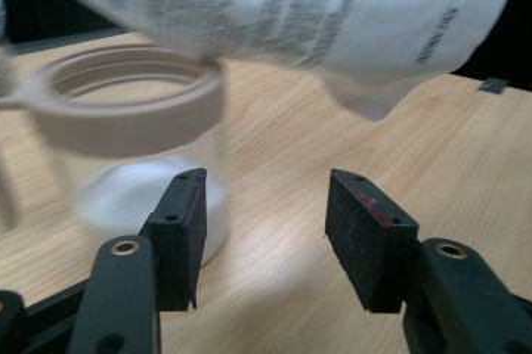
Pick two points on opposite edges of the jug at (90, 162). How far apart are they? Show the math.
Real size ≈ 8.8 cm
Edges: (90, 50), (90, 238)
Size in the image = 238 - 50 = 188 px
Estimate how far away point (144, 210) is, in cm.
13.5
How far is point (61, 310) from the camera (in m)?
0.062
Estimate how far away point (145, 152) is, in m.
0.111
